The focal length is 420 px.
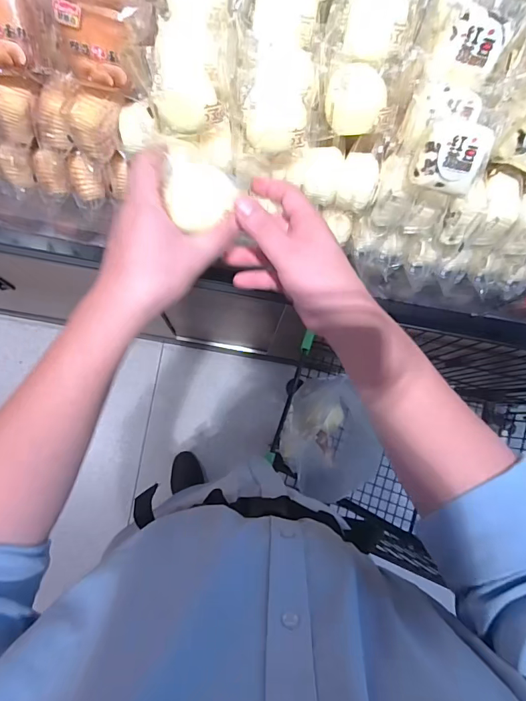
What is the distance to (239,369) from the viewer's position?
4.758 feet

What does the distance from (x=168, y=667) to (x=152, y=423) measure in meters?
1.256

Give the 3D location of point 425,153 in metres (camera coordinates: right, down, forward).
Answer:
(0.160, -0.192, 0.429)

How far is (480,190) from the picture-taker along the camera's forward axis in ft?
1.607

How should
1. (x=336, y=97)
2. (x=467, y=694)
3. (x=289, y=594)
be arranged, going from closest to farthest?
(x=467, y=694)
(x=289, y=594)
(x=336, y=97)

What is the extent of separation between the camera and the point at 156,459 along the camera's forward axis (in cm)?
141.4

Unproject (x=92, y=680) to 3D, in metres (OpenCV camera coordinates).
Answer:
(-0.091, 0.176, 0.215)

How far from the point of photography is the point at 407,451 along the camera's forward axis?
337 millimetres

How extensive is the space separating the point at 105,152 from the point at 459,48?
1.252 feet

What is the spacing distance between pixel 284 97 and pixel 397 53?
0.120 m

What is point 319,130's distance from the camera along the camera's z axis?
1.595 feet

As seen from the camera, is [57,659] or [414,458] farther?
[414,458]

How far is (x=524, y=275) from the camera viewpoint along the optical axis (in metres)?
0.573

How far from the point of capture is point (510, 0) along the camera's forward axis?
443mm

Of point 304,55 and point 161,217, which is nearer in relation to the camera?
point 161,217

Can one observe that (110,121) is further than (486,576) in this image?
Yes

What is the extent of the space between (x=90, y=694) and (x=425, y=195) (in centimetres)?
51.7

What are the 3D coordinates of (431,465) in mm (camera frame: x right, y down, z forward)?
(131, 90, 325)

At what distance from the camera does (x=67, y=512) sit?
127.8cm

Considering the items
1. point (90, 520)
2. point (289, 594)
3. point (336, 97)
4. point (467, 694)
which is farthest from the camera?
point (90, 520)

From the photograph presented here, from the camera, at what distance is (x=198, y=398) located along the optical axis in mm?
1456

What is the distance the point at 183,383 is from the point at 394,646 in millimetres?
1260

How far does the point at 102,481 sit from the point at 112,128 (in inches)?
45.40
